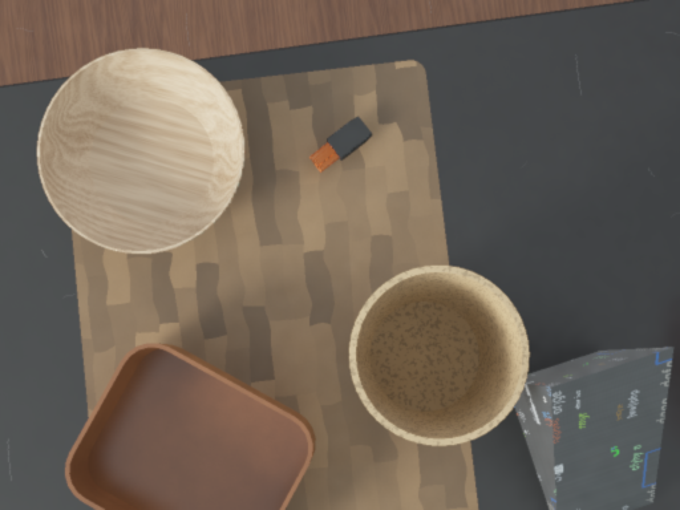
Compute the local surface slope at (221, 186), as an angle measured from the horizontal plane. 46°
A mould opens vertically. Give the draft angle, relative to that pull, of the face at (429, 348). 90°
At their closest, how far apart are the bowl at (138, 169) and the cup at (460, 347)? 10.9 centimetres
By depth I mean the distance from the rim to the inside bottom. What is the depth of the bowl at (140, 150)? 3.8 centimetres
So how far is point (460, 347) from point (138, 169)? 23.3 centimetres
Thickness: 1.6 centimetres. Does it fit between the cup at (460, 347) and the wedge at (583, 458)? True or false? false
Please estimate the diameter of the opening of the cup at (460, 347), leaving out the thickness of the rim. 8.6 centimetres
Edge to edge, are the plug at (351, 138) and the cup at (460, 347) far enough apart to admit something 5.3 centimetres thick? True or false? true
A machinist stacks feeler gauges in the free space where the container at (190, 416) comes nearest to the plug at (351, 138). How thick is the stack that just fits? 14.1 centimetres
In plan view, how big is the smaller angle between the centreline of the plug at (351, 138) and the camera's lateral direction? 38°
